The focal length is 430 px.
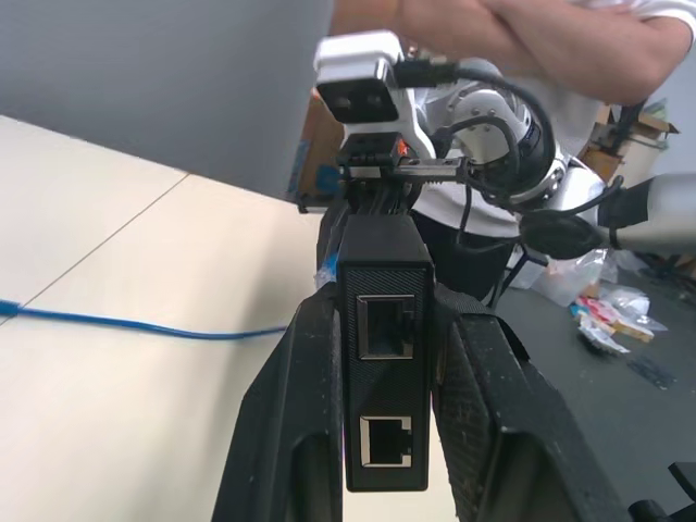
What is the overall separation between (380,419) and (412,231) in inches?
1.86

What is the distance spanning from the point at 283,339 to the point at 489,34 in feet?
1.884

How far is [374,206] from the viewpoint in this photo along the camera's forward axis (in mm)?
260

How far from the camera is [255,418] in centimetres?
6.2

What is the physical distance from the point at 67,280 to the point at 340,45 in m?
0.314

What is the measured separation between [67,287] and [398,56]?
32.7cm

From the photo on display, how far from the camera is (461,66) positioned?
0.214 meters

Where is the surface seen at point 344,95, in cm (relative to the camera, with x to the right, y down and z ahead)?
(-0.2, -8.7, 22.1)

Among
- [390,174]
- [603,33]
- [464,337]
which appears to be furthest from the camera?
[603,33]

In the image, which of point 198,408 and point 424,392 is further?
point 198,408

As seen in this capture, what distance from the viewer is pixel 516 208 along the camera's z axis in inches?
14.88

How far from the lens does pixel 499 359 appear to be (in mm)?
65

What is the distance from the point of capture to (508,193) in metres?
0.358

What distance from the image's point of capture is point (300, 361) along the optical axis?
0.068m

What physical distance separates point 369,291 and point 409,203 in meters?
0.212

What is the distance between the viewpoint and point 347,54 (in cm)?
20.9

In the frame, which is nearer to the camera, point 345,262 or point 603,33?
point 345,262

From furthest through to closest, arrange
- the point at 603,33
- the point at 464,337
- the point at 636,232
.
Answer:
the point at 603,33, the point at 636,232, the point at 464,337

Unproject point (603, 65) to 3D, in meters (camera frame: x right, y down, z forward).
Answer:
(0.311, -0.241, 0.516)

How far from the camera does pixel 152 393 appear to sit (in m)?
0.300

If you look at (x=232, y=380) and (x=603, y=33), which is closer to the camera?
(x=232, y=380)

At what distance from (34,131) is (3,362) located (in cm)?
48.9

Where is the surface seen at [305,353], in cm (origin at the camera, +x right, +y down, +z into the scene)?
(-0.7, 1.5, 7.0)
